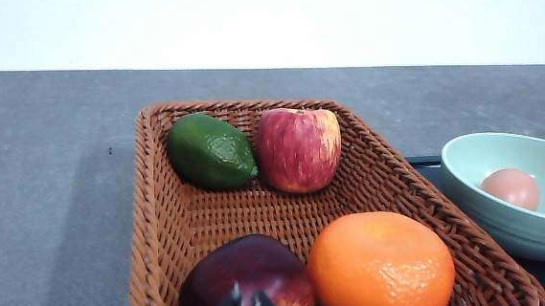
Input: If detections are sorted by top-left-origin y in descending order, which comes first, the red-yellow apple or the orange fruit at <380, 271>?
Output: The orange fruit
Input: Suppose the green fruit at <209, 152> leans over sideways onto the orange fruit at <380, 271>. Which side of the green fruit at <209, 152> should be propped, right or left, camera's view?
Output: Right
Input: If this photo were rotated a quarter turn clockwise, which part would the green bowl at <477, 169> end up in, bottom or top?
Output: Bottom
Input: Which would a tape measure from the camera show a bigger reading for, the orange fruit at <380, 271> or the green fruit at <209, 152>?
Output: The green fruit
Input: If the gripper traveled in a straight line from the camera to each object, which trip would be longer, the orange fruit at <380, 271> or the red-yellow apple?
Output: The red-yellow apple
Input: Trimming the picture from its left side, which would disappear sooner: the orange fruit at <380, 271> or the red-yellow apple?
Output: The red-yellow apple
